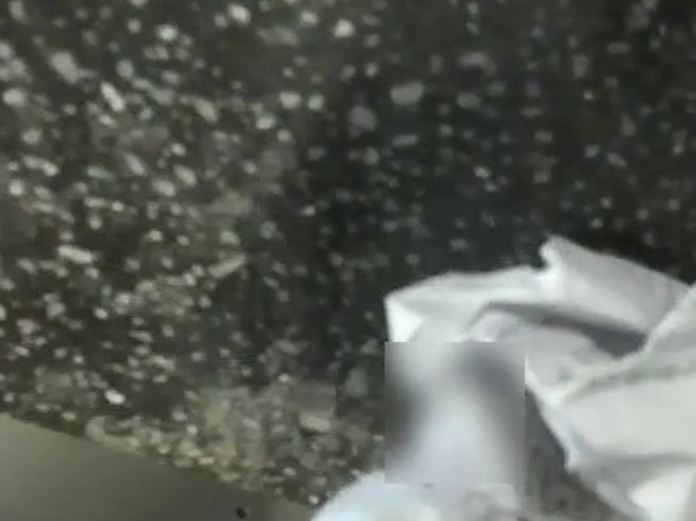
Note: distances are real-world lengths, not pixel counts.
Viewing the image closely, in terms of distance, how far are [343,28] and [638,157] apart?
0.04 metres

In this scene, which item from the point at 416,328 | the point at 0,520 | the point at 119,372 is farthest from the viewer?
the point at 0,520

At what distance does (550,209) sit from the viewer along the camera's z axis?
0.471 ft

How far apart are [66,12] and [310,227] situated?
3.7 centimetres

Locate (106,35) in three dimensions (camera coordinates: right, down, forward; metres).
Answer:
(-0.025, -0.023, 0.133)

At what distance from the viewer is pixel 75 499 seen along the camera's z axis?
439mm

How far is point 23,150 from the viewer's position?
0.15 m

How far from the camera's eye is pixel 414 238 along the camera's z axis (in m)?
0.15

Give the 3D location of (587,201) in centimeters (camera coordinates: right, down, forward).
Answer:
(2.9, -0.7, 14.2)

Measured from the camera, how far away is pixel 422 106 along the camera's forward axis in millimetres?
135

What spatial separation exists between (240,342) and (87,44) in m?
0.05

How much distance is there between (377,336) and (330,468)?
0.03 m

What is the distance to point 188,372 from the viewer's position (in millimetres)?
171

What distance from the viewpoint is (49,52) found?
136mm

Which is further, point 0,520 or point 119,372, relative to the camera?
point 0,520

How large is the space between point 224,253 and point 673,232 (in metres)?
0.06

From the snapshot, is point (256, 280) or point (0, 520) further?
point (0, 520)

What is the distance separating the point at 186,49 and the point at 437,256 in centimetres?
3.9

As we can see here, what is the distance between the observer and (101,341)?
16.8 cm

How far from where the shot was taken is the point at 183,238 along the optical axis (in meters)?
0.15

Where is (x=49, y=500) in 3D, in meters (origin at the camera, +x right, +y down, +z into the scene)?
(-0.104, 0.085, 0.433)

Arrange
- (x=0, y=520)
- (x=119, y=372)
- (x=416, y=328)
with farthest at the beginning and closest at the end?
(x=0, y=520) > (x=119, y=372) > (x=416, y=328)
